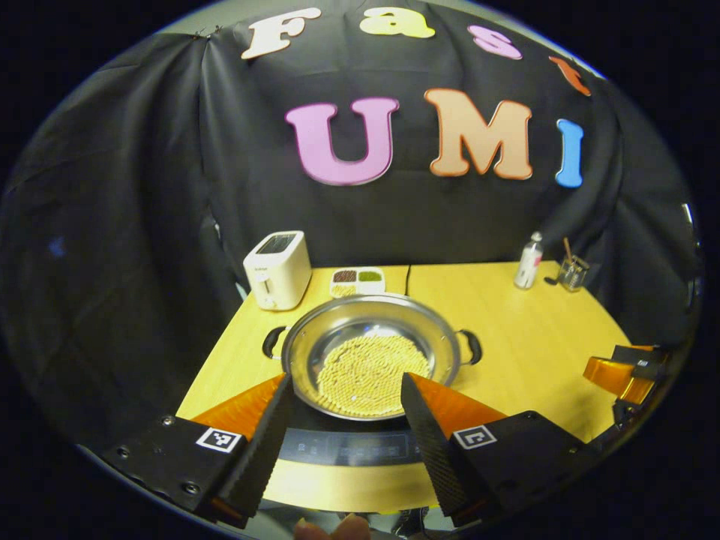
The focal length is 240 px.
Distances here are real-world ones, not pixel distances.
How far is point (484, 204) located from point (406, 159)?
0.276 meters

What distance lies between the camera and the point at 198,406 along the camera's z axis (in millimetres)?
321

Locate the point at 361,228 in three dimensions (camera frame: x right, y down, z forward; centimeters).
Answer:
(0.4, -14.4, 72.2)

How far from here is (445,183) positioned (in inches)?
23.87

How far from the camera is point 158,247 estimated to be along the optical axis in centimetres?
51.8

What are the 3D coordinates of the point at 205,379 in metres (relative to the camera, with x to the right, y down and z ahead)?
(-0.334, 0.272, 0.393)

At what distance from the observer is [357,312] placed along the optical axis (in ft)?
1.295

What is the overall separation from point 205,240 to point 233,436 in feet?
2.695

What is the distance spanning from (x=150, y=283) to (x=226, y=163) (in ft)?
1.592

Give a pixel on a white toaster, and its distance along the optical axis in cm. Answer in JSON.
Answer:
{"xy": [277, 269], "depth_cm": 53.6}

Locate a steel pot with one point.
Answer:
[372,352]

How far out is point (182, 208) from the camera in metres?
0.591

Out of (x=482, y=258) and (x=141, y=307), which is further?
(x=482, y=258)

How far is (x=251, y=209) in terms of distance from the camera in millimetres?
710

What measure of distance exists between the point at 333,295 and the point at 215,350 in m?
0.352

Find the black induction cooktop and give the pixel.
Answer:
[352,442]

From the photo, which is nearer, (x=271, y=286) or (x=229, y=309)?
(x=271, y=286)

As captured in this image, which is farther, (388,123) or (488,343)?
(388,123)

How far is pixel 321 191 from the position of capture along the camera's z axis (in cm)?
66.1

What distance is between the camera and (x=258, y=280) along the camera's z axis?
543mm
